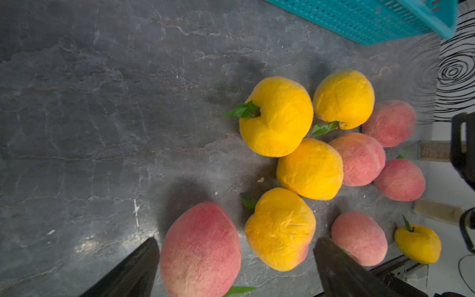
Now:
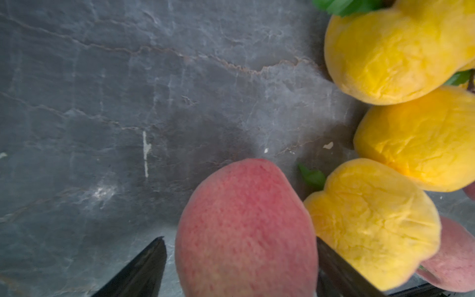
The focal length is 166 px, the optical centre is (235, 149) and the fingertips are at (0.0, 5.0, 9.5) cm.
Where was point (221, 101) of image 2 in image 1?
[181, 170]
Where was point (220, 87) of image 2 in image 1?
[179, 162]
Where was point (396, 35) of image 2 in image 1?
[261, 133]
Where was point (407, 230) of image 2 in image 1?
[290, 230]
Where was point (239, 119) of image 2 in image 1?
[194, 178]
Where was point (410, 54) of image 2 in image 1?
[269, 141]
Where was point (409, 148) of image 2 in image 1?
[296, 179]
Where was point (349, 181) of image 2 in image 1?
[264, 206]
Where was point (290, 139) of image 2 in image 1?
[231, 182]
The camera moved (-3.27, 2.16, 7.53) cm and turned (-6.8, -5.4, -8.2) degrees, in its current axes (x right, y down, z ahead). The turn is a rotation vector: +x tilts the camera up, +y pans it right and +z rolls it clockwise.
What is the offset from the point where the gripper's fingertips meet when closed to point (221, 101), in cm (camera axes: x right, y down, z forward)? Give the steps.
Match in image 1: (181, 170)
Lens distortion: small, but non-square pixels can throw off triangulation
Depth by eye ≈ 10.7 cm
Right of the camera ≈ -0.9 cm
Down from the camera ≈ -2.9 cm
Offset = (right, down, depth) − fingertips = (-0.9, -2.9, 10.7) − (0.0, 5.0, 9.5) = (-0.9, -7.9, 1.2) cm
Is that point where the fingertips would close? no
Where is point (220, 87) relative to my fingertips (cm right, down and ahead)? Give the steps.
Match in image 1: (179, 162)
Lens distortion: small
Without the rotation = (179, 162) rotated by (6.8, 5.4, 8.2) degrees = (196, 135)
Disparity in y = 135 − 87 = 48 px
Pixels from centre = 135 − 149 = -14 px
Depth = (focal length × move down − pixels from centre × move ahead) / disparity = (166 × 2.16 − (-14) × 7.53) / 48 = (358.56 − (-105.42)) / 48 = 463.98 / 48 = 9.7 cm
Right of the camera ≈ -0.9 cm
Down from the camera ≈ -3.4 cm
Offset = (right, down, depth) − fingertips = (-0.9, -3.4, 9.7) − (0.0, 5.0, 9.5) = (-0.9, -8.4, 0.2) cm
Is that point where the fingertips would close? no
